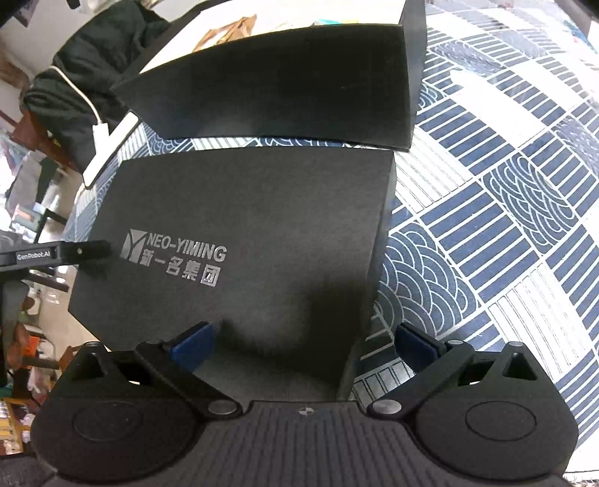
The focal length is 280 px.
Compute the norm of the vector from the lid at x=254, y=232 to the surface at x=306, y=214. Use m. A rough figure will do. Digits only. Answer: 0.03
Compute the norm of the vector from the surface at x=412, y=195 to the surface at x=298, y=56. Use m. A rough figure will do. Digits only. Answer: 0.13
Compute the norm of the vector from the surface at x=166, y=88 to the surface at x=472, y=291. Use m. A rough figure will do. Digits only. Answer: 0.31
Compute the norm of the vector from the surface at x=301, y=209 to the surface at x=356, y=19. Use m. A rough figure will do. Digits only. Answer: 0.27
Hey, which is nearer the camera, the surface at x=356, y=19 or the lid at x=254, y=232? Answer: lid at x=254, y=232
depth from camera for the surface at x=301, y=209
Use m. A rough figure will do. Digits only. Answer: 0.16
